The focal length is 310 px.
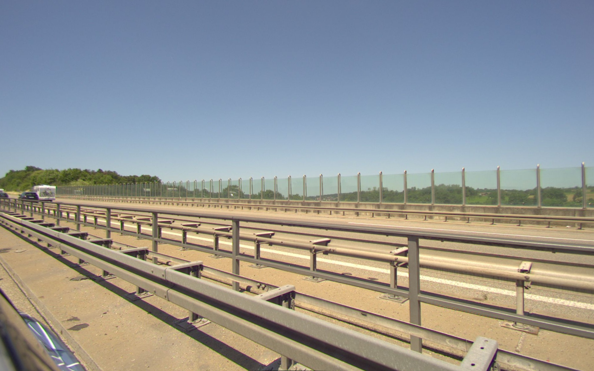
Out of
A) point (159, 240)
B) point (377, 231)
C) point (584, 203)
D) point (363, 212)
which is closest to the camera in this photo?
point (159, 240)

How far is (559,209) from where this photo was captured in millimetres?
17433

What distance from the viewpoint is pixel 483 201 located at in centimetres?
2017

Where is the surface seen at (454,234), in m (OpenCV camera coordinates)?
(7.23, 2.18, 13.78)

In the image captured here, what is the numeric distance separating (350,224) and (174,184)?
35796 millimetres

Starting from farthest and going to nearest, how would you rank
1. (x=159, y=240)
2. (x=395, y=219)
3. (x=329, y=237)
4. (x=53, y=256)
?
(x=395, y=219) > (x=329, y=237) > (x=159, y=240) > (x=53, y=256)

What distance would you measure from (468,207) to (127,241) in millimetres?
20074

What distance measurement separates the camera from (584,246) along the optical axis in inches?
406

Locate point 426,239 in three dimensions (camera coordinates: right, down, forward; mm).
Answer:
(5005, 2003, 11493)

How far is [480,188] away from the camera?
19857mm

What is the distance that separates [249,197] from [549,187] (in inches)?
1038

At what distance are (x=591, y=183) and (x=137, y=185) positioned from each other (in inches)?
2364

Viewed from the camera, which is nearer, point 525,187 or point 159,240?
point 159,240

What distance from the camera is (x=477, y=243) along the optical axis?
10.6 meters

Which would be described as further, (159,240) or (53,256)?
(159,240)

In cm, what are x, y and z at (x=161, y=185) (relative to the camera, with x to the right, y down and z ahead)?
(-2120, 10, 5008)

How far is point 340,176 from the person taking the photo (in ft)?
90.8

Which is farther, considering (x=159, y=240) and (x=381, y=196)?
(x=381, y=196)

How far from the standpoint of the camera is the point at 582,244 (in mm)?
11020

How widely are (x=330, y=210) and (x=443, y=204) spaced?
28.7 feet

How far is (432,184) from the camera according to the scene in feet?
72.2

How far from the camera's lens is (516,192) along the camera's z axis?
18.9 meters

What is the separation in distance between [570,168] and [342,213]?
49.6 ft
